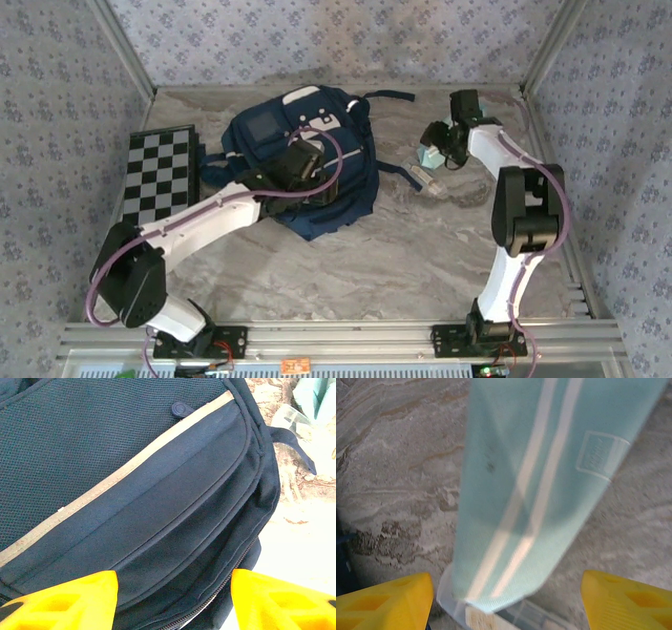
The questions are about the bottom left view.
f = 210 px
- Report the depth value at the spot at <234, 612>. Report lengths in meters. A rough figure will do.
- ~0.24m.
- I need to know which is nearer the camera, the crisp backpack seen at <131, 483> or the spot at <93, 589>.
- The spot at <93, 589>.
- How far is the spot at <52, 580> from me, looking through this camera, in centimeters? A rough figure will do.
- ~14cm.
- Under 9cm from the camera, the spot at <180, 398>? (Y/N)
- N.
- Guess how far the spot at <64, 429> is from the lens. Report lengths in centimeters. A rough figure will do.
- ~16cm.
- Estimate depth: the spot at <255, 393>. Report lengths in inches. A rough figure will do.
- ~12in.
